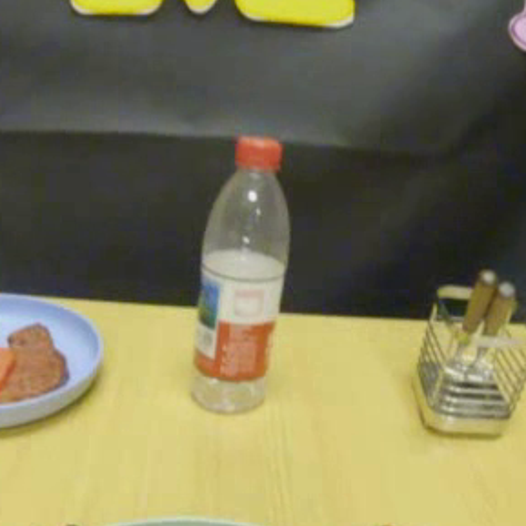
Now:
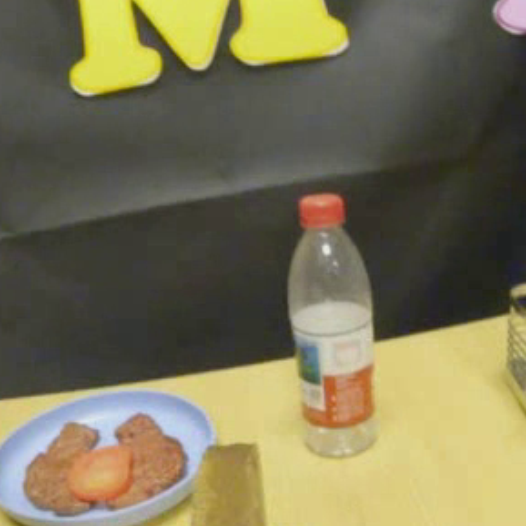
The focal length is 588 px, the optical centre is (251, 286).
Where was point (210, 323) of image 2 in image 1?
[140, 258]
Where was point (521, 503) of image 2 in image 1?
[381, 500]
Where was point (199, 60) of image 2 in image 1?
[200, 3]
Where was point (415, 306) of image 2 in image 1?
[347, 290]
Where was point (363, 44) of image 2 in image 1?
[367, 24]
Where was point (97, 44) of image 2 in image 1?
out of view
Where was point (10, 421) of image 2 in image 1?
out of view
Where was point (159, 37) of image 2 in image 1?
out of view
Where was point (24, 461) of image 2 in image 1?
out of view
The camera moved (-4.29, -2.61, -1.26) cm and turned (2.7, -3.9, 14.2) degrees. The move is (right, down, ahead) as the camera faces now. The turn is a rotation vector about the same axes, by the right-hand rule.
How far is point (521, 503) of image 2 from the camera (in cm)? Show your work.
In image 1: (381, 500)
Lens distortion: too large to triangulate
Depth ≈ 37.2 cm
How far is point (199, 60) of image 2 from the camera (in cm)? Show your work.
In image 1: (200, 3)
Lens distortion: too large to triangulate
Depth ≈ 69.1 cm
